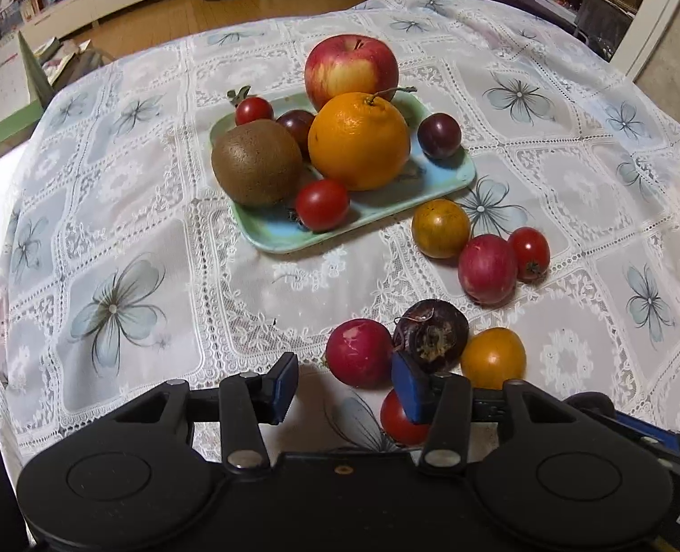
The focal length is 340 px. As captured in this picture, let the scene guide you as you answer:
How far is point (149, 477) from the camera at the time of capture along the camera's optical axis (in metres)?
0.047

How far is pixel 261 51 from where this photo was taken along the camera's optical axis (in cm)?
32.7

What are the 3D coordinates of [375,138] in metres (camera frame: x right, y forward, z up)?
(0.021, 0.188, 0.082)

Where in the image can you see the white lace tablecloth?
[118,241]

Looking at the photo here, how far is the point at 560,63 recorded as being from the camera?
14.04 inches

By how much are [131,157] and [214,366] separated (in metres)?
0.211

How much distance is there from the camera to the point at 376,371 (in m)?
0.158

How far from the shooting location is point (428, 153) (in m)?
0.247

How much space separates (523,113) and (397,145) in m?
0.207

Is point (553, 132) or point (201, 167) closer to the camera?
point (201, 167)

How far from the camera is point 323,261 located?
209 mm

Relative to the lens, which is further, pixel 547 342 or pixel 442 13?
pixel 442 13

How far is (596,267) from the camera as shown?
0.683 feet

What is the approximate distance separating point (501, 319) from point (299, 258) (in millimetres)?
134

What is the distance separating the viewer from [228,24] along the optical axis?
121.3cm

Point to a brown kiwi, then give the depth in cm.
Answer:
(256, 162), 19.1 cm

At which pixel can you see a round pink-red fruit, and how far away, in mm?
[359, 352], 157 mm

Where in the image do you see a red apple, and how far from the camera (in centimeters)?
[351,64], 20.4 centimeters

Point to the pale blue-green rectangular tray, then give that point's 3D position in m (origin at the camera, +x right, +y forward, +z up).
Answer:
(275,234), at (-0.042, 0.213, 0.027)

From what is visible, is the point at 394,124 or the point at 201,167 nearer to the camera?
the point at 394,124

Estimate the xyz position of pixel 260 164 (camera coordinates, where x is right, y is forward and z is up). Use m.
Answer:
(-0.048, 0.192, 0.068)

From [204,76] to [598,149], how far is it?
456 millimetres
